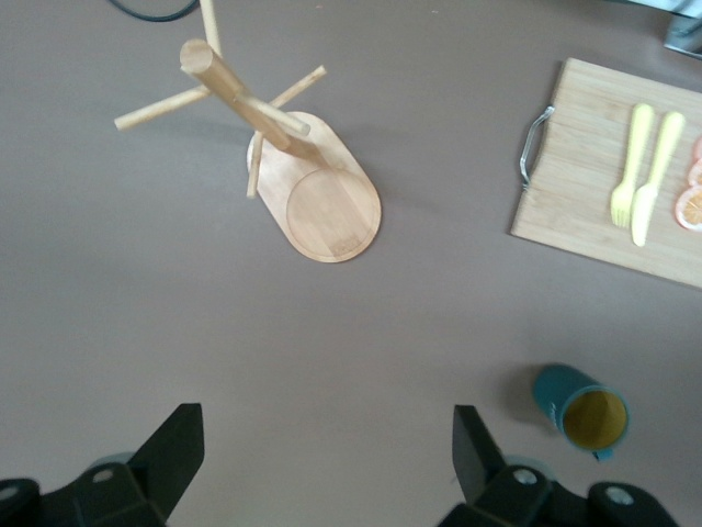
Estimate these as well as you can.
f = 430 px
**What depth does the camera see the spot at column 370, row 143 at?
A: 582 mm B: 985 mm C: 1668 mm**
A

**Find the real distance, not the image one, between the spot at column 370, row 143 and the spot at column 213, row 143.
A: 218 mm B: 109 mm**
A

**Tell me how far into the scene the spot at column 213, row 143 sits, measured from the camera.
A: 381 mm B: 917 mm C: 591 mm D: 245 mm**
C

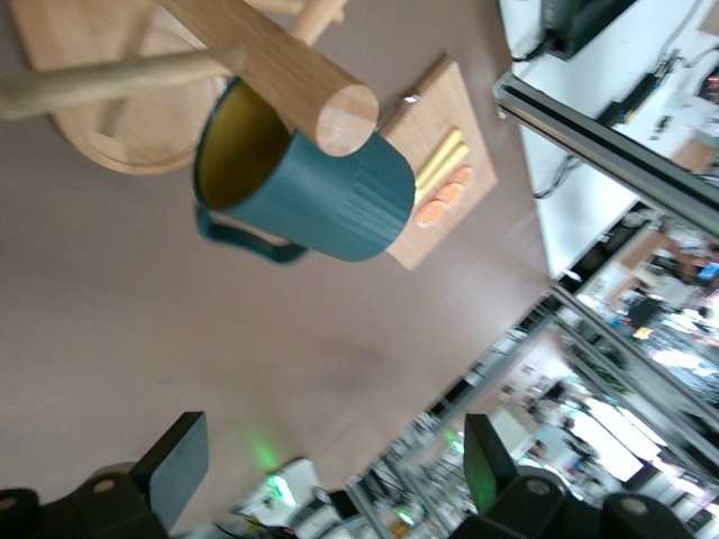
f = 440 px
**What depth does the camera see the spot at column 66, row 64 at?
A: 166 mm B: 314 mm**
B

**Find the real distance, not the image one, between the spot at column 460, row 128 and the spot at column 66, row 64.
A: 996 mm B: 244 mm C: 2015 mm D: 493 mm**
D

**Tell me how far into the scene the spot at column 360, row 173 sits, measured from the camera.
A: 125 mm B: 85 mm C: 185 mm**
C

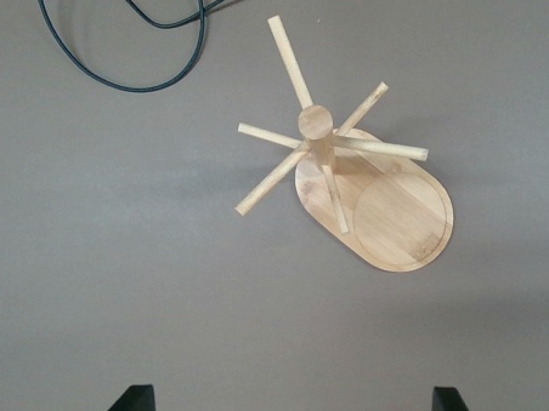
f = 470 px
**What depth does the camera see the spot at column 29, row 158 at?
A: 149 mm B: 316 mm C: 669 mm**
C

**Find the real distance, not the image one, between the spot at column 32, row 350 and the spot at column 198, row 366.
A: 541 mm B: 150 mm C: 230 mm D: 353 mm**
C

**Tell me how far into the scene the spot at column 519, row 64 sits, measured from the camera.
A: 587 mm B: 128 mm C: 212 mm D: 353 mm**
A

